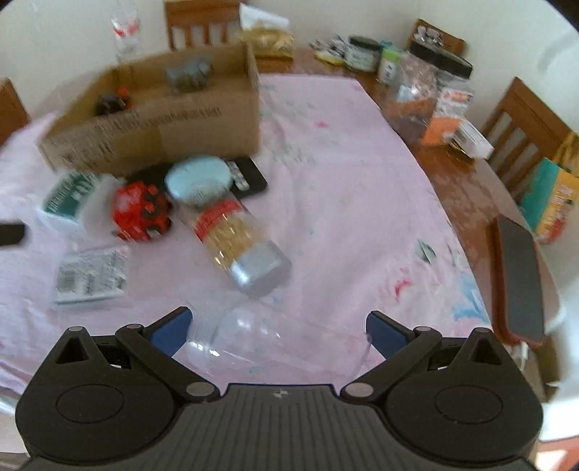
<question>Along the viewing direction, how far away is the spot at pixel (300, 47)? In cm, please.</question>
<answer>56.2 centimeters.</answer>
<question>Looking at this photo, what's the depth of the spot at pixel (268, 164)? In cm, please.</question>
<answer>27.4 centimeters.</answer>
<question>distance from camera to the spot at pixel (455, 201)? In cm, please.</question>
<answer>27.1 centimeters.</answer>
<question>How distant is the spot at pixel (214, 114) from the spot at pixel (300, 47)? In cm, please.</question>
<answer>54.1 centimeters.</answer>
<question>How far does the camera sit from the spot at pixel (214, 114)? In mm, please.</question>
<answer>221 millimeters.</answer>
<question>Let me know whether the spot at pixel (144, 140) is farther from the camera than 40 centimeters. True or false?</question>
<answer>False.</answer>
